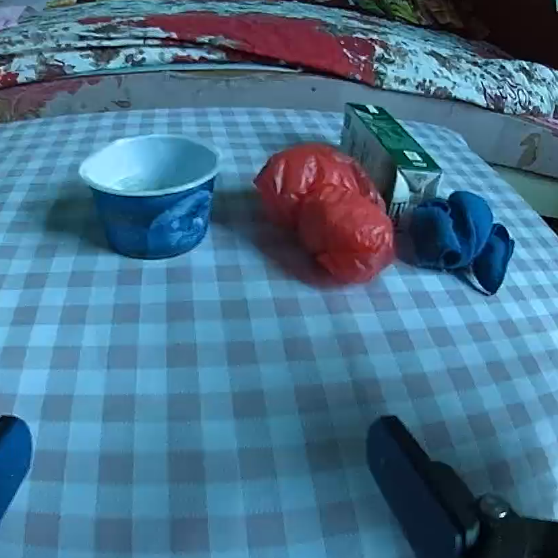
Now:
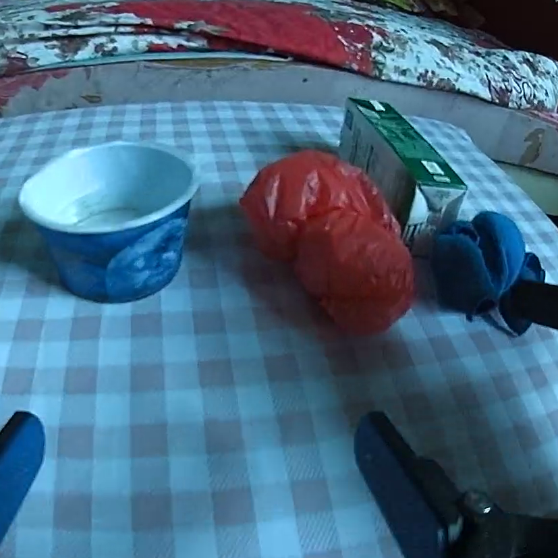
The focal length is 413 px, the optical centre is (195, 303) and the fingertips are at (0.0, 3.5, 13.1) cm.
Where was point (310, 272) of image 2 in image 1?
[309, 234]
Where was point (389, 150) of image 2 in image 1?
[377, 143]
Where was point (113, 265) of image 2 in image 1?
[154, 225]
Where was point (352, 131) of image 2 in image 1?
[350, 131]
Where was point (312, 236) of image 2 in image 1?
[310, 205]
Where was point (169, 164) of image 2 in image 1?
[197, 151]
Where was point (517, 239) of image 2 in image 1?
[485, 212]
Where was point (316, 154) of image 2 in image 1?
[315, 145]
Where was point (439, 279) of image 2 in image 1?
[417, 244]
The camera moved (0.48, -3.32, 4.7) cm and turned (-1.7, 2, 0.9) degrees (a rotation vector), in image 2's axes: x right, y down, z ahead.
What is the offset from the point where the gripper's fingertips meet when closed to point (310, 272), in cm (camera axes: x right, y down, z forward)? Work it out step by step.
Same point in image 1: (309, 234)
Lens distortion: small
Without the rotation = (309, 234) rotated by (1.7, -2, -0.9) degrees = (293, 220)
Parallax in y = 220 - 272 = -52 px
Pixels from centre = 220 - 303 = -83 px
Depth = (focal length × move down - pixels from centre × move ahead) / parallax = (413 × (-3.32) - (-83) × 4.7) / (-52) = (-1371.16 - (-390.1)) / (-52) = -981.06 / (-52) = 18.9 cm
Right of the camera ≈ 5.4 cm
Down from the camera ≈ -1.4 cm
Offset = (right, down, depth) - fingertips = (5.4, -1.4, 18.9) - (0.0, 3.5, 13.1) = (5.4, -4.9, 5.8) cm
If I closed now, would that point be between the fingertips? no
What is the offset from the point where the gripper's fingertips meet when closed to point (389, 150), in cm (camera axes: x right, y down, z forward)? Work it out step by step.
Same point in image 1: (377, 143)
Lens distortion: too large to triangulate
Depth ≈ 21.7 cm
Right of the camera ≈ 11.7 cm
Down from the camera ≈ -9.2 cm
Offset = (right, down, depth) - fingertips = (11.7, -9.2, 21.7) - (0.0, 3.5, 13.1) = (11.7, -12.7, 8.6) cm
If I closed now, would that point be between the fingertips? no
